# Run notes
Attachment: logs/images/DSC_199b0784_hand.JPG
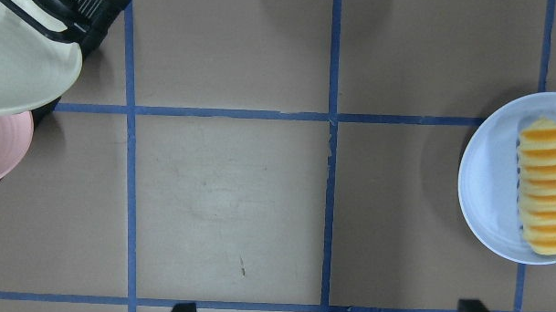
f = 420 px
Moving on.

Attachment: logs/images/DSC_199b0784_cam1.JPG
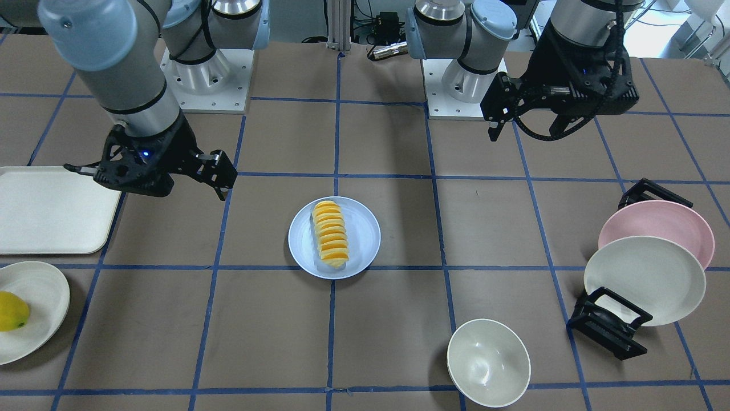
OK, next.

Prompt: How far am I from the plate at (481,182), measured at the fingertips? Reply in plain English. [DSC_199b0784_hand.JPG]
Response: It measures 40.9 centimeters.

